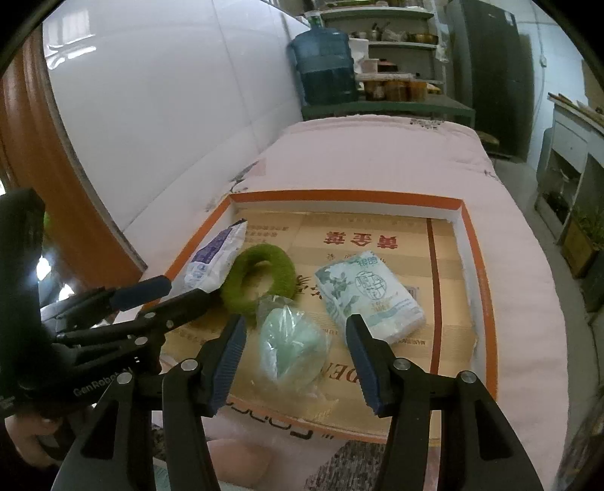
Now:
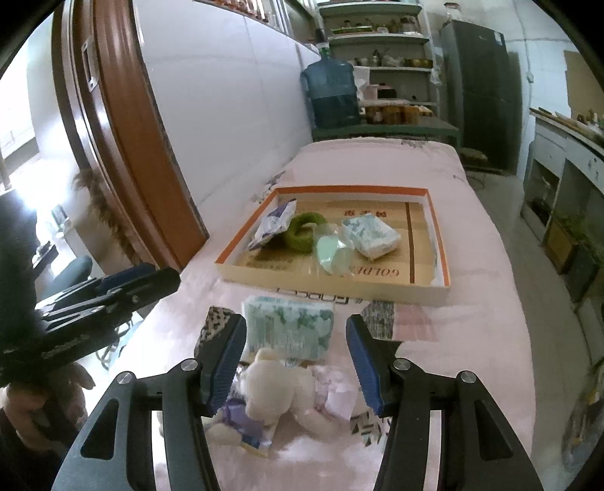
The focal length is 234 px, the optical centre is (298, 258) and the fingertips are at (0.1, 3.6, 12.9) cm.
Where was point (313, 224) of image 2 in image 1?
[273, 263]
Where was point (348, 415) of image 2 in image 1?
out of view
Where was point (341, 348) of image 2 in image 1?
out of view
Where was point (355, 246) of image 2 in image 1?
[336, 328]
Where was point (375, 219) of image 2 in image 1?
[377, 265]
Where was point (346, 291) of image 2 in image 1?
[310, 418]
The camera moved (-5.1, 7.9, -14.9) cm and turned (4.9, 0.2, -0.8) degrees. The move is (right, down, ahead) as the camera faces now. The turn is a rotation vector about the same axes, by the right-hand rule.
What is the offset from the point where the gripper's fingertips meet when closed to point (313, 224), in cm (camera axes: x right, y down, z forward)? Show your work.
Match in image 1: (273, 263)
Lens distortion: small
Without the rotation = (273, 263) rotated by (-4.9, -0.2, 0.8) degrees = (272, 283)
Parallax in y = 283 - 224 = 59 px
Pixels from centre = 283 - 258 = 25 px
Depth = (focal length × move down - pixels from centre × move ahead) / parallax = (234 × 7.9 - 25 × (-14.9)) / 59 = (1848.6 - (-372.5)) / 59 = 2221.1 / 59 = 37.6 cm
Right of the camera ≈ 2.6 cm
Down from the camera ≈ -5.5 cm
From the fingertips = (right, down, depth) - fingertips = (2.6, -5.5, 37.6) - (0.1, 3.6, 12.9) = (2.5, -9.1, 24.7) cm
If I closed now, would that point be between the fingertips? no
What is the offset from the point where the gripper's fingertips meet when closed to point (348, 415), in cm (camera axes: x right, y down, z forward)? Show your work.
Match in image 1: out of view, so can't triangulate
Estimated depth ≈ 14.1 cm
Right of the camera ≈ 3.7 cm
Down from the camera ≈ 11.6 cm
From the fingertips = (right, down, depth) - fingertips = (3.7, 11.6, 14.1) - (0.1, 3.6, 12.9) = (3.6, 8.0, 1.2) cm
If I closed now, would that point be between the fingertips? no
